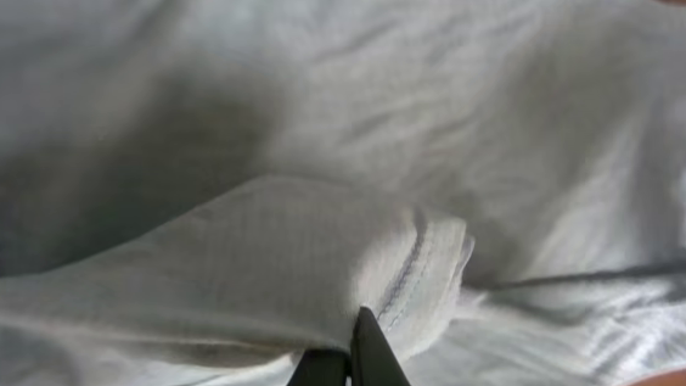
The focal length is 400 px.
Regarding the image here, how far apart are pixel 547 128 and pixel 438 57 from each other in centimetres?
11.8

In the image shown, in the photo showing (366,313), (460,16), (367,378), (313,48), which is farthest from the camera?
(460,16)

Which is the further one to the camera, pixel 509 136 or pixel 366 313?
pixel 509 136

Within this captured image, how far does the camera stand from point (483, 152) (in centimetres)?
26.5

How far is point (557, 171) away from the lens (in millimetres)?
300

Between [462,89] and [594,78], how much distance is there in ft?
0.48

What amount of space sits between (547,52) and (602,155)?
0.330 ft

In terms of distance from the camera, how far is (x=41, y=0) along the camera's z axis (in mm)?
145

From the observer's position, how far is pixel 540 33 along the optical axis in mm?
284

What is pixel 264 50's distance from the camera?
0.610ft

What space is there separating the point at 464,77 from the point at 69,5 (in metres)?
0.21

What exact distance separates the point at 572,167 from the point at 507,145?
0.235 ft

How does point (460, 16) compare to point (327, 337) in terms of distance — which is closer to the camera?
point (327, 337)

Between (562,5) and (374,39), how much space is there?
17.2 cm

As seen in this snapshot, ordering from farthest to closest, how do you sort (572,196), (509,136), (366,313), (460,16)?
(572,196), (509,136), (460,16), (366,313)

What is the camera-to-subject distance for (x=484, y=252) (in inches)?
10.03

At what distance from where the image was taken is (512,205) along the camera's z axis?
0.27 m

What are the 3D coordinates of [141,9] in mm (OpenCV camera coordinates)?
(-83, -76, 162)

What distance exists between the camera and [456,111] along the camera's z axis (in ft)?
0.83

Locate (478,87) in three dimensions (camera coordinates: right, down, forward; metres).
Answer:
(0.091, -0.071, 0.261)

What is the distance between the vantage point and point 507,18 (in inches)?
10.49

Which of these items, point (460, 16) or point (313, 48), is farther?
point (460, 16)

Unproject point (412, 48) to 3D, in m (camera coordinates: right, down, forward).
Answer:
(0.042, -0.086, 0.232)
